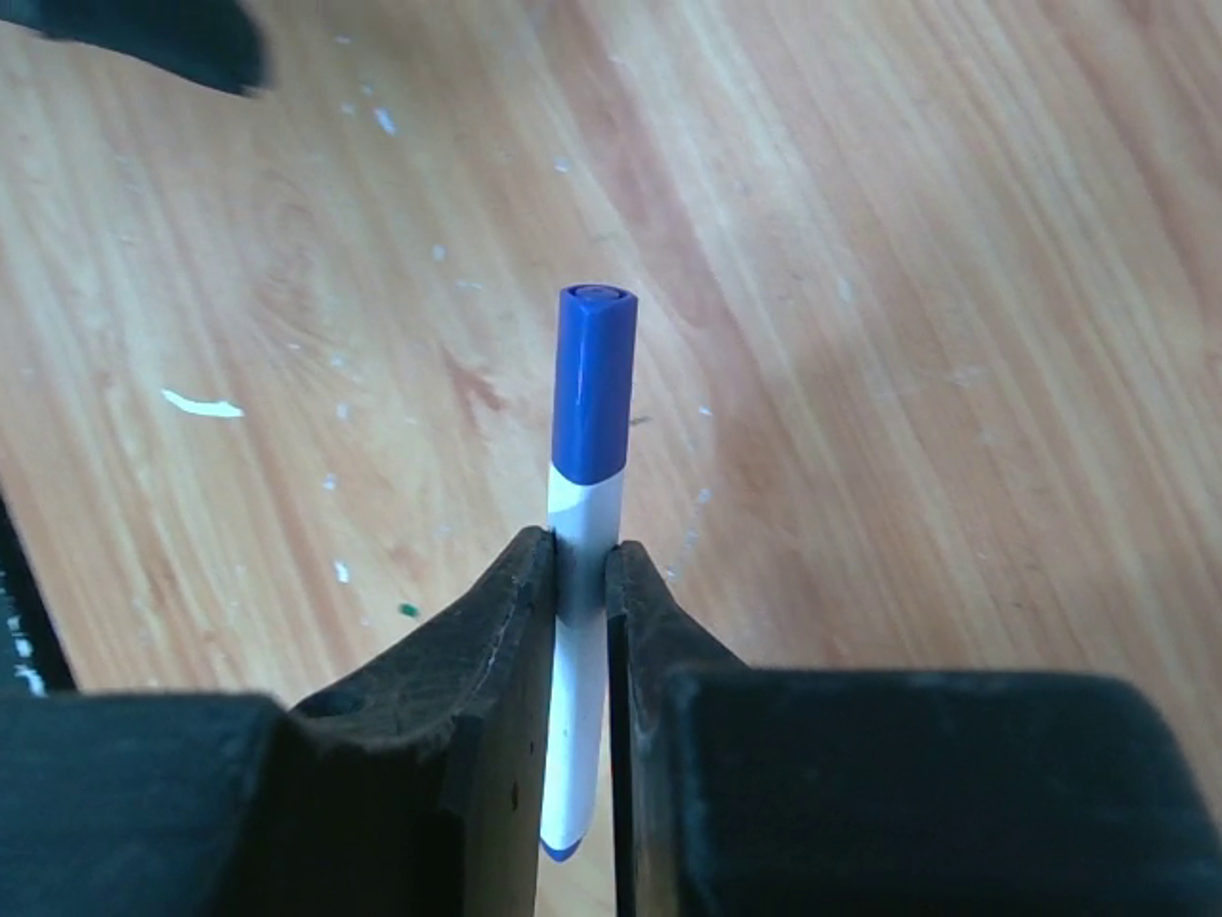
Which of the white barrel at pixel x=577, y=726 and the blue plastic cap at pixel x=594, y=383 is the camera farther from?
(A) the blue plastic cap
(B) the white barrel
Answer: (B)
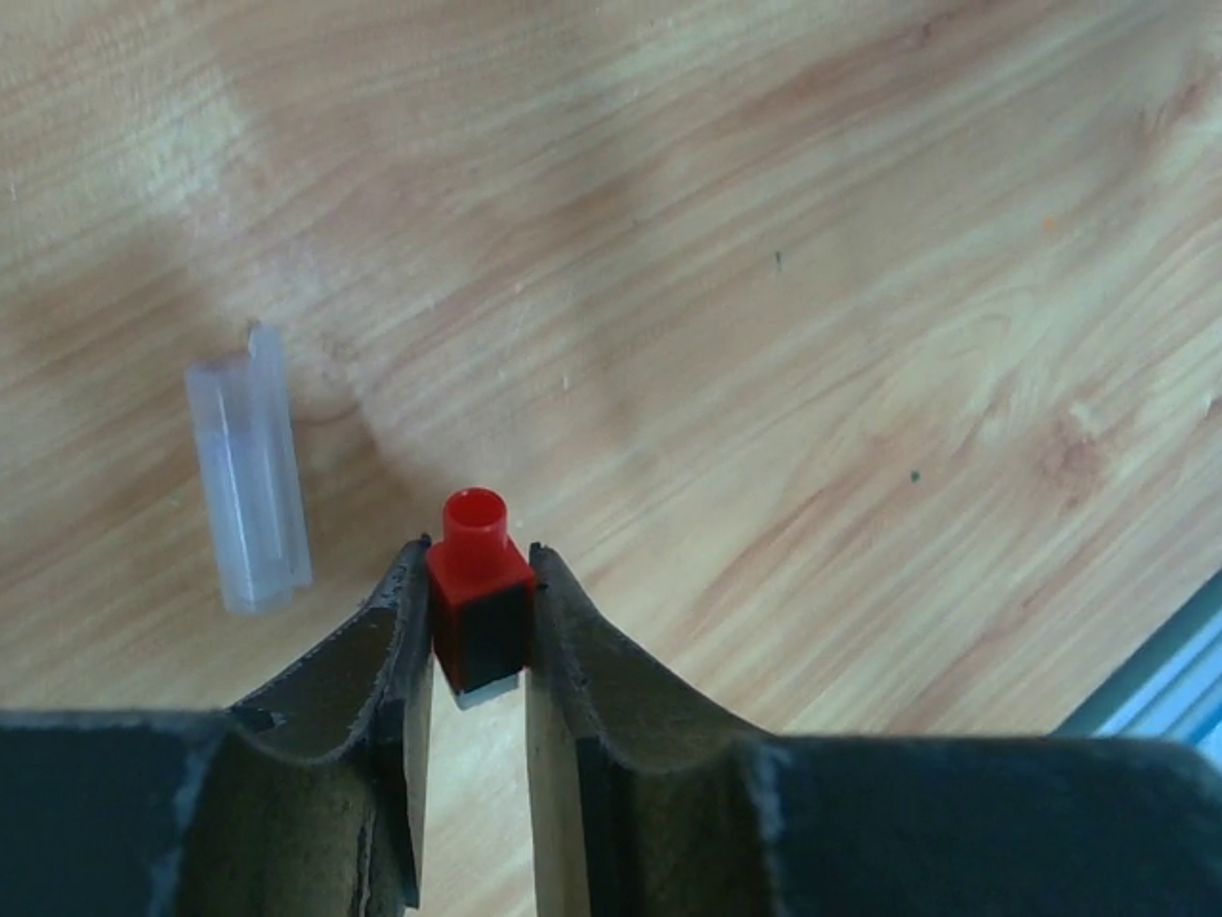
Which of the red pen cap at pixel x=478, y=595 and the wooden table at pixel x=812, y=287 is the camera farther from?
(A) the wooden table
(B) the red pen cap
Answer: (A)
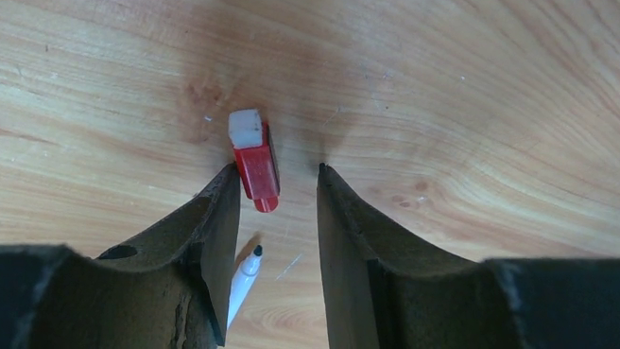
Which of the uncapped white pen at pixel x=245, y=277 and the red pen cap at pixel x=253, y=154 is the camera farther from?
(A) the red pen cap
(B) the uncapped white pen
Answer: (B)
